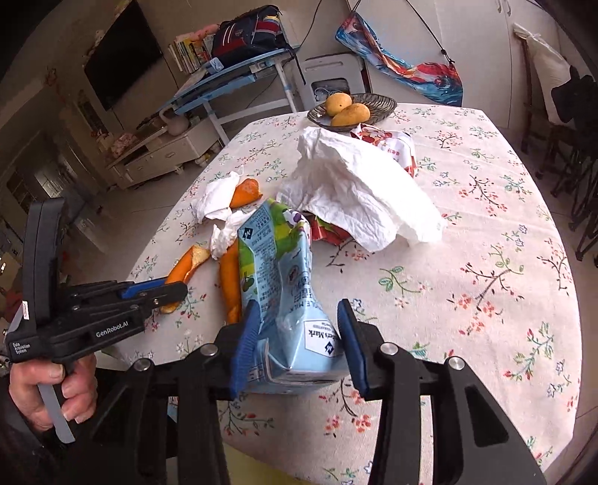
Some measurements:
> How far does the camera sit from the crumpled blue milk carton at (277,269)? In cm, please.
Maybe 13.0 centimeters.
> When you look at this picture and think about how far things are from the camera, which would you say is nearer, the dish at (378,103) or the spot at pixel (482,312)?
The spot at pixel (482,312) is closest.
> In this picture, how far from the camera is the red wrapper at (389,146)? In cm, please.
Maybe 17.7 centimeters.
> What depth would a depth sensor at the camera report for the larger white paper at (355,187)? In cm, please.
15.4 centimeters or so.
> Does the spot at pixel (125,165) lie beyond 80 centimeters of the camera? Return a boolean.
true
> What depth would a depth sensor at the camera report for the floral tablecloth at (467,261)? In cm, please.
Approximately 13.7 centimeters.
